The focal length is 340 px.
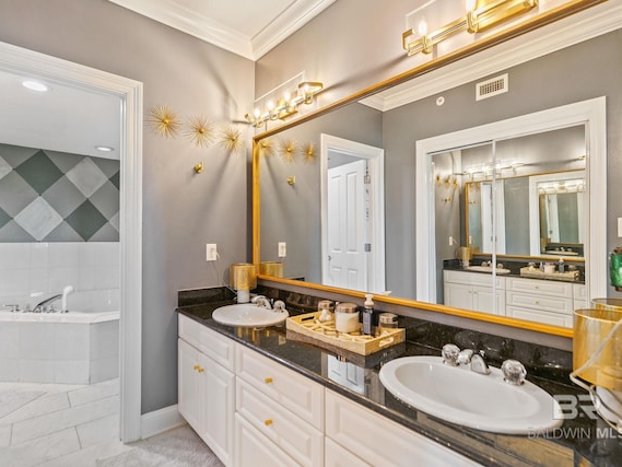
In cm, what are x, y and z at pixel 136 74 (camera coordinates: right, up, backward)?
(-107, 97, -206)

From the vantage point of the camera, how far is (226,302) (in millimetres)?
2376

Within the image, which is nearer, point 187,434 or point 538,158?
point 538,158

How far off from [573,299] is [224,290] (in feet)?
6.53

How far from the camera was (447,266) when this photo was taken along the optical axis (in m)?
1.44

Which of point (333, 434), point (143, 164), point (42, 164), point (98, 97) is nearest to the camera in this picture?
point (333, 434)

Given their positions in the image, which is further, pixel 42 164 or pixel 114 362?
pixel 42 164

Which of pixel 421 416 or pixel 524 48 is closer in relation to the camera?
pixel 421 416

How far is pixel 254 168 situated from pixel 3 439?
2.34 metres

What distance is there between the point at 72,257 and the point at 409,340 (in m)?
4.32

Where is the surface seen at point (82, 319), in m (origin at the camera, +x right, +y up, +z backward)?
(-2.00, -0.76, -2.97)

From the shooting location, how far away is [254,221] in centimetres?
250

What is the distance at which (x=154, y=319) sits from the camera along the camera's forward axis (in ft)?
7.01

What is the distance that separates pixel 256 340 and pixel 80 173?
13.3 feet

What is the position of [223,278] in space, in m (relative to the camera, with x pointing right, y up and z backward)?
(-0.63, -0.32, -2.43)

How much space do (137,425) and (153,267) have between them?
3.16 feet

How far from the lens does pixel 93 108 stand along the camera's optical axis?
9.75 feet

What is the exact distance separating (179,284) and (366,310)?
1.33 meters

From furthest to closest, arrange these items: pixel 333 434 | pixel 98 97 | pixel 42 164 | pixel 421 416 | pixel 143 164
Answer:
pixel 42 164
pixel 98 97
pixel 143 164
pixel 333 434
pixel 421 416

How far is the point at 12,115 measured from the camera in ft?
10.1

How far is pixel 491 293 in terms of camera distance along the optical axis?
1.30 metres

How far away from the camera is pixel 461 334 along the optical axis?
4.41 feet

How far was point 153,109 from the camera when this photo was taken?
2.13 meters
